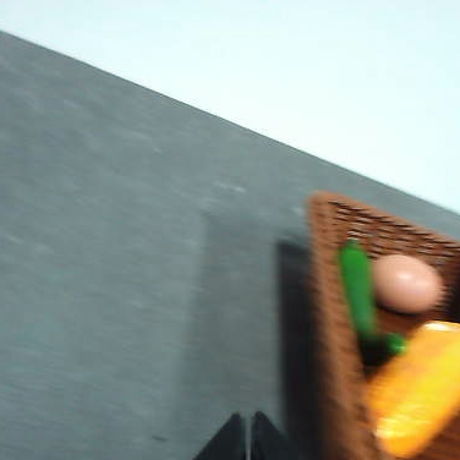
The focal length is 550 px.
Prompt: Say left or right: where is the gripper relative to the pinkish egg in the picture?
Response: Left

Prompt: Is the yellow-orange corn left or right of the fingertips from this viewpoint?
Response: Right

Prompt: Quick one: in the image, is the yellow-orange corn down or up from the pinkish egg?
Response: Down

